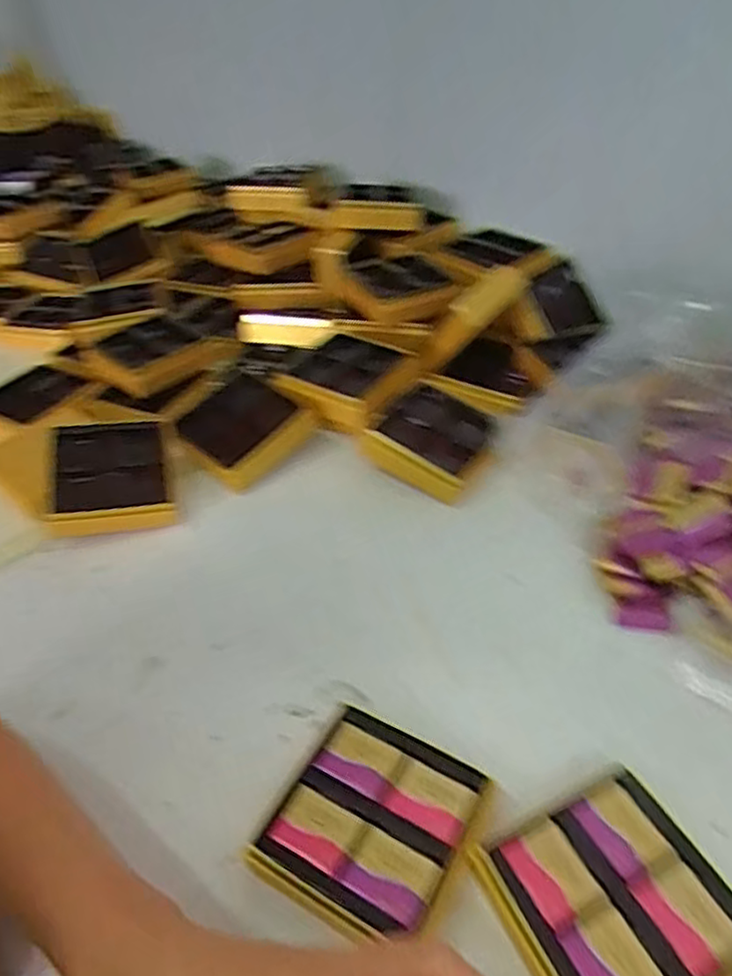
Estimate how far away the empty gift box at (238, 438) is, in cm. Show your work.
Opposite edges: (199, 467), (286, 396)
Real span ≈ 10.2 cm
Apparent span = √((286 - 199)² + (467 - 396)²) = 112 px
Focal length ≈ 680 px
Distance from the camera = focal length × real span / apparent span = 680 × 10.2 / 112 = 61.9 cm
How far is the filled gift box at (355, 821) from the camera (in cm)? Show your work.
Opposite edges: (433, 746), (321, 919)
Real span ≈ 10.9 cm
Apparent span = √((433 - 321)² + (919 - 746)²) = 206 px
Distance from the camera = focal length × real span / apparent span = 680 × 10.9 / 206 = 36.0 cm
